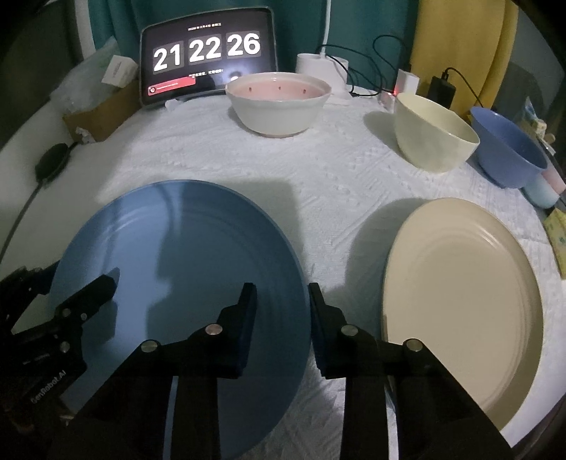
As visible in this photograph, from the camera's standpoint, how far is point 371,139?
9.44 inches

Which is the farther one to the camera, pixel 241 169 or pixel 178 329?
pixel 241 169

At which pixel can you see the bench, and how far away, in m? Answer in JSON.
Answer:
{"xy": [318, 170], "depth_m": 0.200}

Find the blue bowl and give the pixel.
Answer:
[506, 152]

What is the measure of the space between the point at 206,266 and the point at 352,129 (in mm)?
241

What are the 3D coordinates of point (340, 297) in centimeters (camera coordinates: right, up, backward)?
(3.8, -4.3, -13.1)

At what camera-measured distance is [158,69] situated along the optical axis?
0.834 ft

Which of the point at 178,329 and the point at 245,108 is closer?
the point at 178,329

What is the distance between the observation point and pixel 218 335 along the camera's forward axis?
7.1 cm

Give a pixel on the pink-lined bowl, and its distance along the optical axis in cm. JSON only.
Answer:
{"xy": [279, 106], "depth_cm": 17.8}

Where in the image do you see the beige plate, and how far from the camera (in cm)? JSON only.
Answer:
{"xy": [459, 307], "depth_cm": 11.9}

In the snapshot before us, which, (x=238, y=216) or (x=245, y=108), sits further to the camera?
(x=245, y=108)

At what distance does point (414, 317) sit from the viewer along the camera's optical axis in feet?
0.390

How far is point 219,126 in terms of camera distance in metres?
0.247

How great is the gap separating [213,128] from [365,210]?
0.205 m

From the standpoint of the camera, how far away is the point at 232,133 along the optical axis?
23.8 cm

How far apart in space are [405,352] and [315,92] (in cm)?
27.6

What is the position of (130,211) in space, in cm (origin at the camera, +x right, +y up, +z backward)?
(-12.2, 1.6, -14.6)

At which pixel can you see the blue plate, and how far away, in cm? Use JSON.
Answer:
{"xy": [177, 282], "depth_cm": 13.1}

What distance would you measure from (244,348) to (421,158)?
9.74 inches

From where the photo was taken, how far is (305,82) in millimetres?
236

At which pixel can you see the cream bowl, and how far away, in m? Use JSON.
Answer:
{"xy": [434, 138], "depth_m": 0.163}

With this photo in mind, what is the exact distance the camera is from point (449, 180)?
20.4 cm
